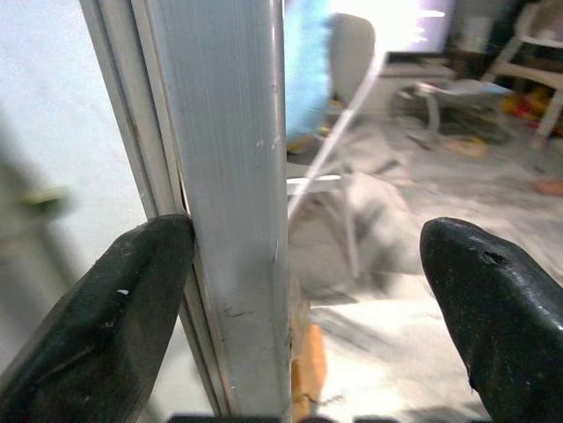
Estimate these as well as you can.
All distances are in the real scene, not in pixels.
d(pixel (274, 308), pixel (260, 247)) ... 30 mm
camera-nearest of pixel (193, 233) and pixel (274, 308) ... Pixel (193, 233)
range to pixel (149, 108) ... 91 mm
pixel (195, 351) depth (from camera) ... 146 mm
more distant of pixel (364, 333) / pixel (260, 247) ... Pixel (364, 333)
